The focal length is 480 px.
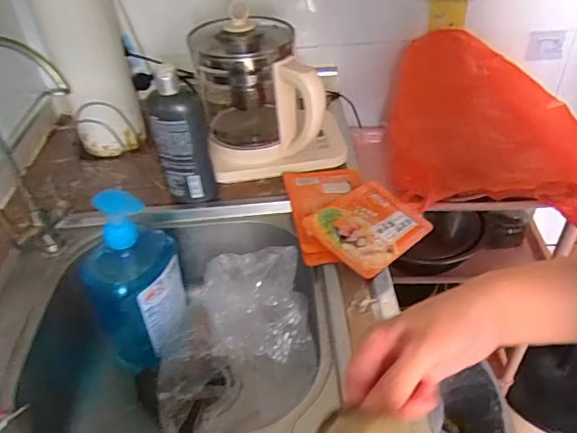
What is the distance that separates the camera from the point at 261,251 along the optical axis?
0.71 m

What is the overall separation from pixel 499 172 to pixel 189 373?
23.52 inches

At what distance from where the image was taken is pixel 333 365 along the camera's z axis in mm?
506

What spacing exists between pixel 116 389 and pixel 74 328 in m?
0.10

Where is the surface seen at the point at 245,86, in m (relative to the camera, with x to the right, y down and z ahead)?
(-0.060, -0.183, 0.688)

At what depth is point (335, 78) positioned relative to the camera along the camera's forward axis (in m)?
0.98

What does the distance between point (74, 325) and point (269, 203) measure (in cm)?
32.1

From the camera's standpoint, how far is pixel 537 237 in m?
1.02

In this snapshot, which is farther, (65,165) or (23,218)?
(65,165)

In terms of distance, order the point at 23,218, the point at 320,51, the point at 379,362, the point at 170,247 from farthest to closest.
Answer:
the point at 320,51, the point at 23,218, the point at 170,247, the point at 379,362

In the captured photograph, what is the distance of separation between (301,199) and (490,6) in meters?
0.58

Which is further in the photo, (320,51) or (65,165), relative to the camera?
(320,51)

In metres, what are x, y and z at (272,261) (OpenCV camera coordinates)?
(-0.021, 0.059, 0.630)

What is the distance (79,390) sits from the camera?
658 mm

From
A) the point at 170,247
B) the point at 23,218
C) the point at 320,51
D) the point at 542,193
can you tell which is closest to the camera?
the point at 170,247

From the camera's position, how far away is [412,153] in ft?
2.75

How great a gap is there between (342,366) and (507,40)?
2.561ft

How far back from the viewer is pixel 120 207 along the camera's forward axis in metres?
0.53

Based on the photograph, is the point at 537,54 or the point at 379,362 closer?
the point at 379,362

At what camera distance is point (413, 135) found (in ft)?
2.77

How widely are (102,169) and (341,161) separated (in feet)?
1.30

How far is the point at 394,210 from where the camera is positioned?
69.6 cm

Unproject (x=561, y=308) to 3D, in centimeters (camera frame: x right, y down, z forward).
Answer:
(18.9, 6.3, 32.3)
